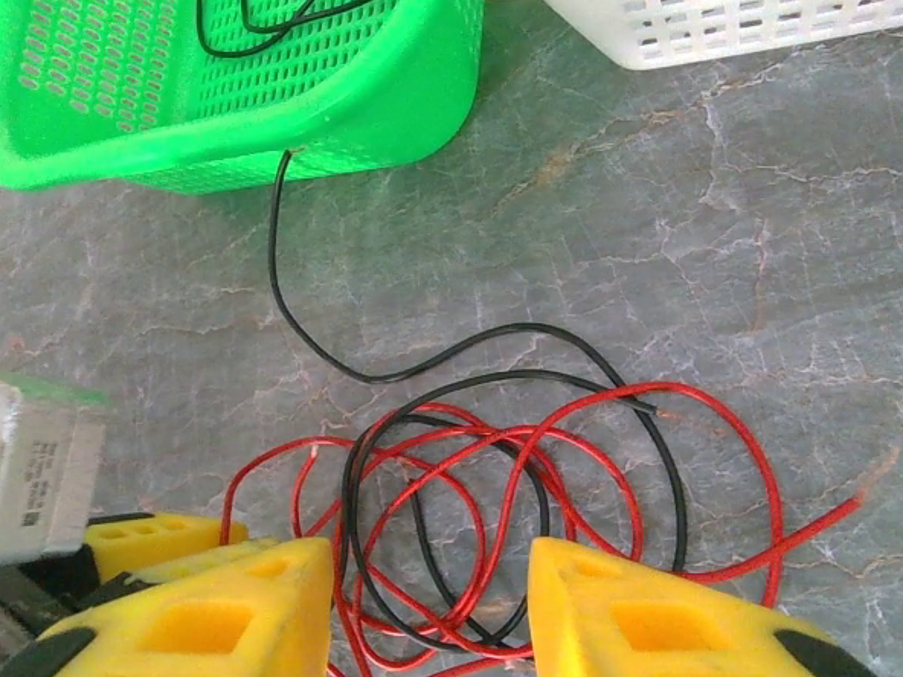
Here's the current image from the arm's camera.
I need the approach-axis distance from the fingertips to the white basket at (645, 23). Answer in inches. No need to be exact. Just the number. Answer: 6
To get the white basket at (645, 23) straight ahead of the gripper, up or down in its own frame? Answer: up
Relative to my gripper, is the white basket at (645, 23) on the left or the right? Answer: right
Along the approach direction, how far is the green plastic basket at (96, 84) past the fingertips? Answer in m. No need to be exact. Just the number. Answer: 0.28
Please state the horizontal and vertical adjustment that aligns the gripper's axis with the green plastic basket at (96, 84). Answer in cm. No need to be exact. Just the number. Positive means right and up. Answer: [-18, 6]
